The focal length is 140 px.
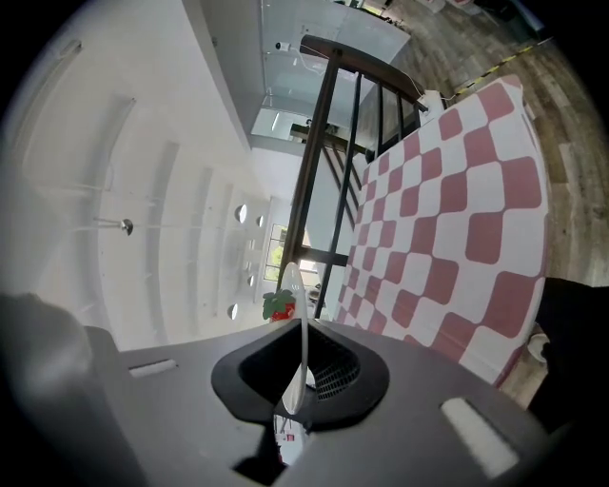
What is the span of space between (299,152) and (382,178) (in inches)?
124.45

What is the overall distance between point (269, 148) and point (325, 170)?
1678mm

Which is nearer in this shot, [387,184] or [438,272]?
[438,272]

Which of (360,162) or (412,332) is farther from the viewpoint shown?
(360,162)

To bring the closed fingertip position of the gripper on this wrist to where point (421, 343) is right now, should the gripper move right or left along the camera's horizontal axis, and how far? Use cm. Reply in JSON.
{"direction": "right", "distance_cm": 24.9}

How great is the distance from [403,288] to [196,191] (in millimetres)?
4261

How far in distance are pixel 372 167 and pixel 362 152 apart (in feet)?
7.176

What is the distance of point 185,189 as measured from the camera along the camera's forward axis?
2600mm

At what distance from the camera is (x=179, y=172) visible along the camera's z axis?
227.9 centimetres

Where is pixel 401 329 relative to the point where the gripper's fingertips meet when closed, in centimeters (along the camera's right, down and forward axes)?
(23.9, 15.1, 17.7)

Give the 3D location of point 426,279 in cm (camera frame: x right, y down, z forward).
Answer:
(26.1, 7.2, 25.3)

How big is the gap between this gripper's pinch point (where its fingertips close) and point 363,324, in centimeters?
43.4

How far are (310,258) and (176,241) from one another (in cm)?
362.9

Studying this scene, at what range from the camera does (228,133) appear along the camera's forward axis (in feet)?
6.317

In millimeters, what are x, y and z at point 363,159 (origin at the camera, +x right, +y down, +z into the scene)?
(1020, -1518, 2204)

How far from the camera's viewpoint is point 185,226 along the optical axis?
2.881 meters

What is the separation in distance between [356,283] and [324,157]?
224.0 cm

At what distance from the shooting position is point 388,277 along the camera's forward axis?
373mm

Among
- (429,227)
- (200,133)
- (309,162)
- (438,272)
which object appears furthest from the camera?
(200,133)

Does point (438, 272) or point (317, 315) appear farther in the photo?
point (317, 315)

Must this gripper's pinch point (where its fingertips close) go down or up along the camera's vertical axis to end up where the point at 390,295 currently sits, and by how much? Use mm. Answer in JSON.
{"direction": "down", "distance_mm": 83}

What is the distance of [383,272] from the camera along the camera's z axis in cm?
39.5

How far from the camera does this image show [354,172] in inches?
86.78

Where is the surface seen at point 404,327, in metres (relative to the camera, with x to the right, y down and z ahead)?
(0.235, 0.195, 0.275)

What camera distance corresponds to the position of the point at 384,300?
0.366m

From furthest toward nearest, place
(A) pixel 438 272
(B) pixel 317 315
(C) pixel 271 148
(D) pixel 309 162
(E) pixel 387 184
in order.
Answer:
(C) pixel 271 148 > (B) pixel 317 315 > (D) pixel 309 162 > (E) pixel 387 184 > (A) pixel 438 272

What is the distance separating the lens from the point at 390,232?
0.396m
